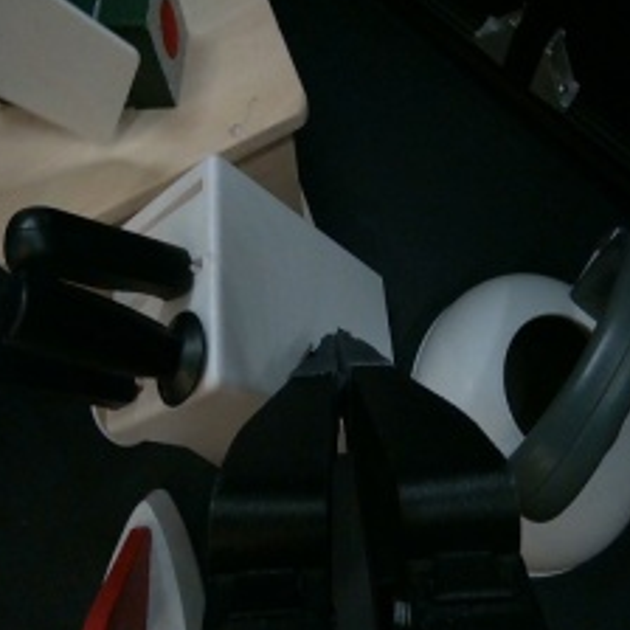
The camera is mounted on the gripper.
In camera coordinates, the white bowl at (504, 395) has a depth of 19.6 cm.
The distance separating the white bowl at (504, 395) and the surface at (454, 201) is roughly 13.4 cm.
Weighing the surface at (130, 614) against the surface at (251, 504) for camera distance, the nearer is the surface at (251, 504).
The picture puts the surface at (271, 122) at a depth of 19.5 cm.
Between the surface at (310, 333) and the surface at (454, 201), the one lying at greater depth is the surface at (454, 201).
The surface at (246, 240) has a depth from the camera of 15.8 cm.
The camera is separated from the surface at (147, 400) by 15.2 cm.
